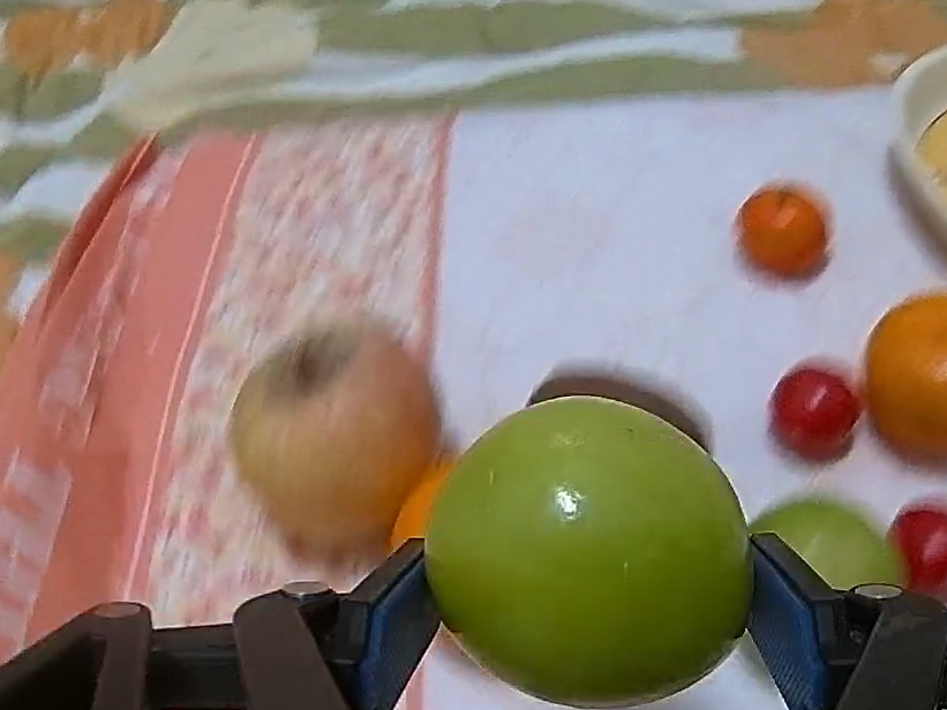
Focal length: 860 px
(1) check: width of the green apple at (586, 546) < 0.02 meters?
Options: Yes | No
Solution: No
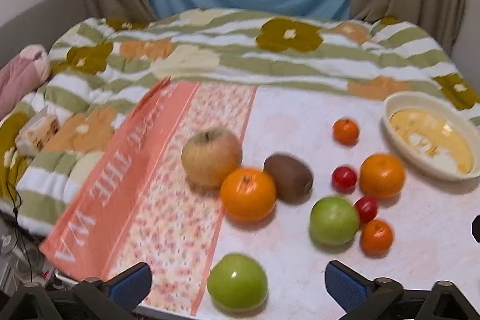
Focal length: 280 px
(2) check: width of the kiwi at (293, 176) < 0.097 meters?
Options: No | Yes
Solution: Yes
